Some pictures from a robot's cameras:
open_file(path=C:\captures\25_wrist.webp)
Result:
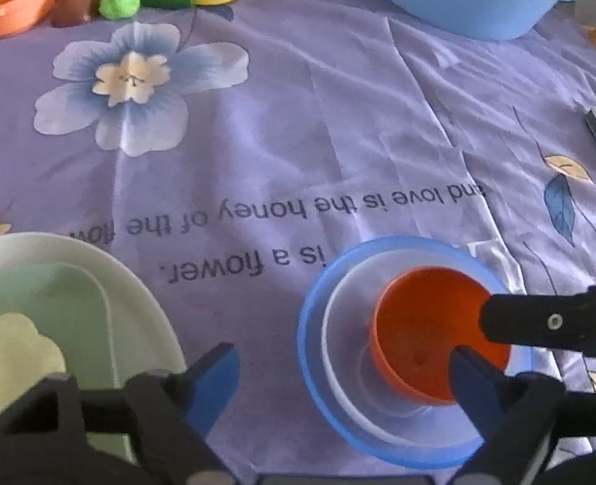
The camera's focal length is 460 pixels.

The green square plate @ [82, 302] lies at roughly 19.6 centimetres from the camera.
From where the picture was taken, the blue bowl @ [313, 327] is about 17.8 centimetres away.
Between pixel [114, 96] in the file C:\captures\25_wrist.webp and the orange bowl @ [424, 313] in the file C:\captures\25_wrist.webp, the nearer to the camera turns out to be the orange bowl @ [424, 313] in the file C:\captures\25_wrist.webp.
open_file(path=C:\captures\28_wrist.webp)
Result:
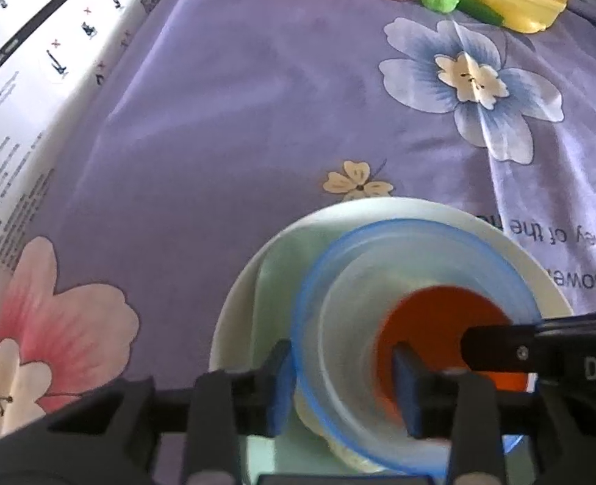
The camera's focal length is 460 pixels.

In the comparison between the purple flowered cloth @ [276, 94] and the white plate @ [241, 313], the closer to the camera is the white plate.
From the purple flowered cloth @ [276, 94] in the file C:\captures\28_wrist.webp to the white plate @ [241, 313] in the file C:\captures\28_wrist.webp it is 16.3 centimetres.
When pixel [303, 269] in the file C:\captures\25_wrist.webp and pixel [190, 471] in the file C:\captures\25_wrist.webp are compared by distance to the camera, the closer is pixel [190, 471] in the file C:\captures\25_wrist.webp.
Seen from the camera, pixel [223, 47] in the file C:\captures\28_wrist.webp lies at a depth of 31.1 centimetres.
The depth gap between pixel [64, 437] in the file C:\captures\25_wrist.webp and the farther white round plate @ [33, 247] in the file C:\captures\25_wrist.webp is 13.8 centimetres.
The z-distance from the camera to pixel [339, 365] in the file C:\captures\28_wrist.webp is 15.6 centimetres.
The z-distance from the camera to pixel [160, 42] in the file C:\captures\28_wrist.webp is 30.7 centimetres.
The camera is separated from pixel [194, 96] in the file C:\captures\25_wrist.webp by 30.9 centimetres.
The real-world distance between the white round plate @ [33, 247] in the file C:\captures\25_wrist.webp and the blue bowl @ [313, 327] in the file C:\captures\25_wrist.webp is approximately 15.1 centimetres.
